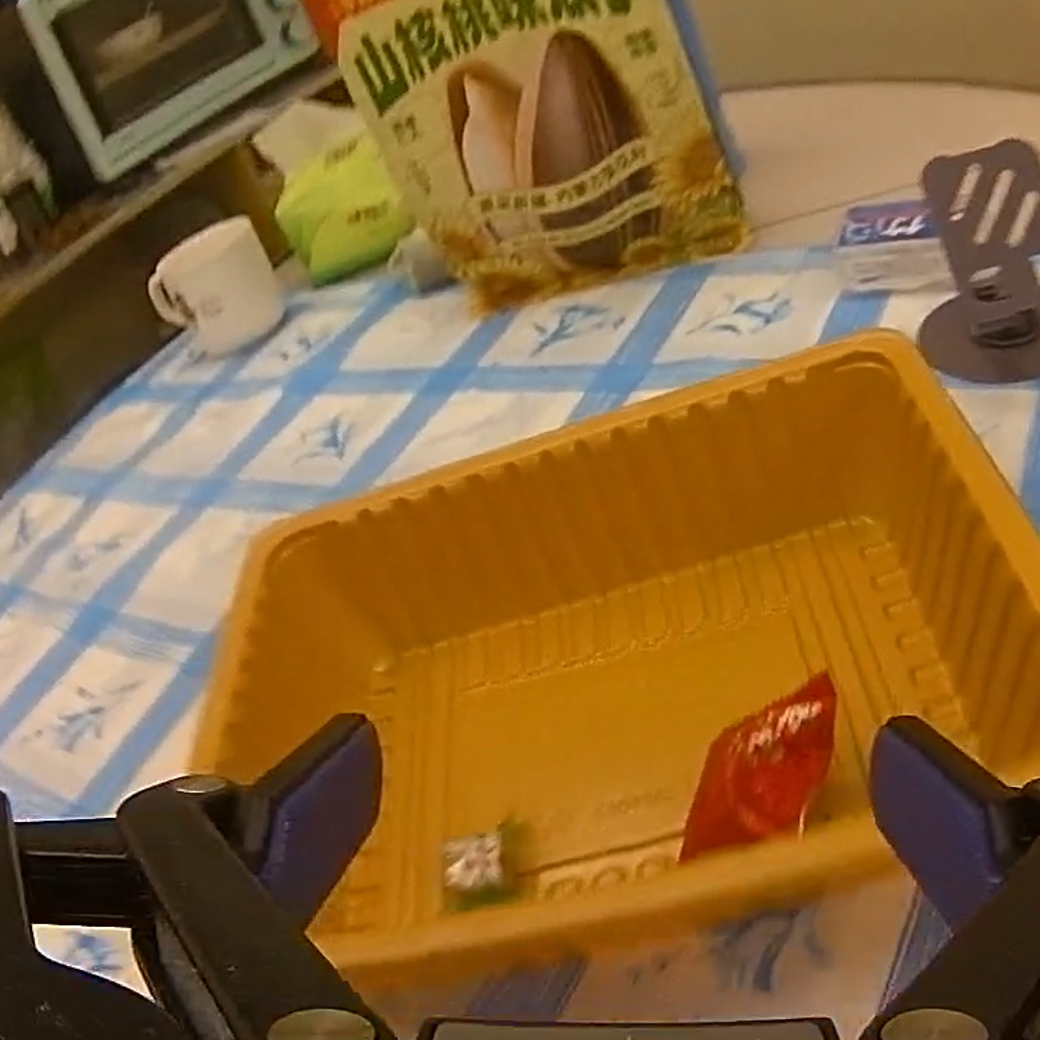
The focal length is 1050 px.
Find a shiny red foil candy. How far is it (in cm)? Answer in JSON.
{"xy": [765, 762], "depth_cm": 29.8}
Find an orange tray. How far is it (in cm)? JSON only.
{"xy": [547, 624], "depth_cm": 42.3}
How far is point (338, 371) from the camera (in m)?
0.69
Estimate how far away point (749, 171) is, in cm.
74.6
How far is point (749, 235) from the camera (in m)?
0.66
